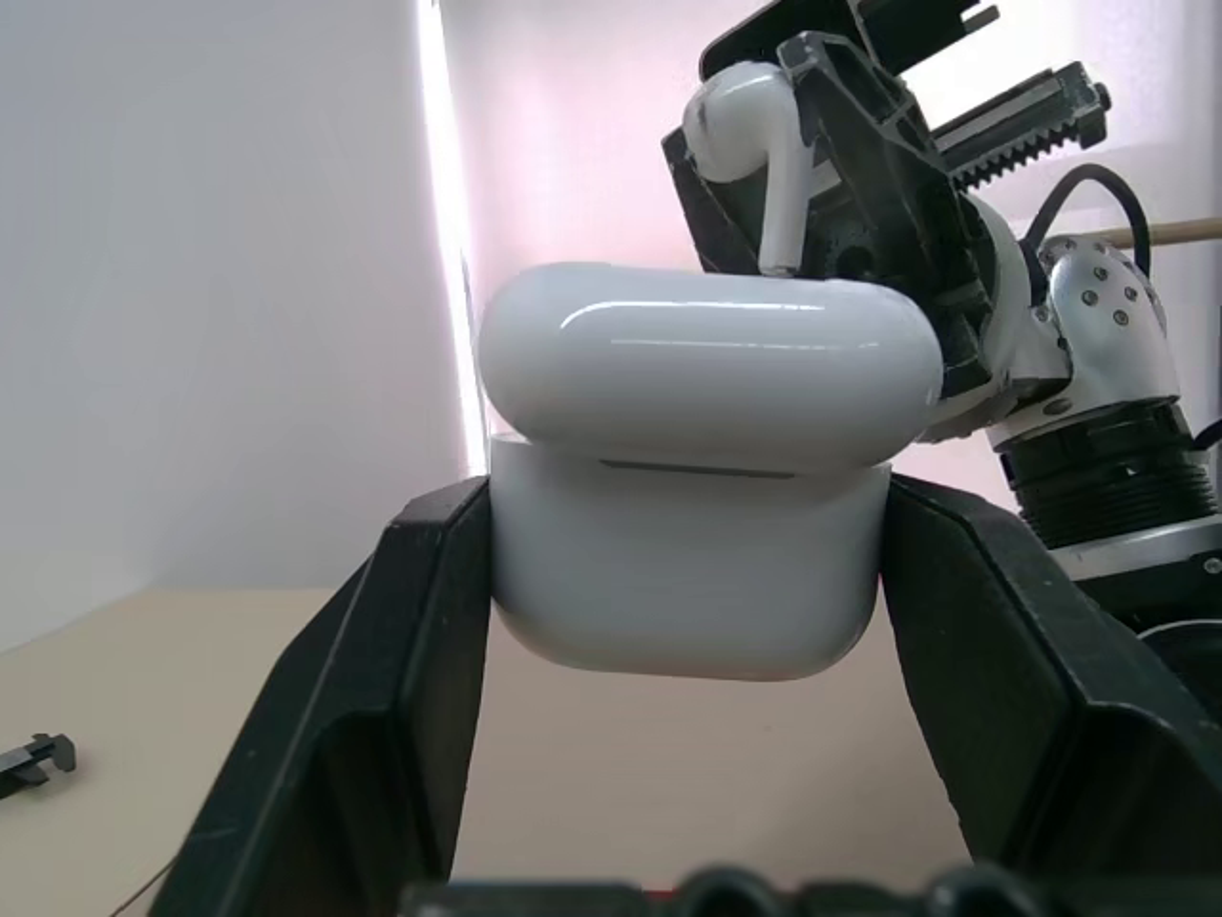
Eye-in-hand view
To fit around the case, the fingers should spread 5 centimeters.
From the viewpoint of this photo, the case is 9 centimeters away.
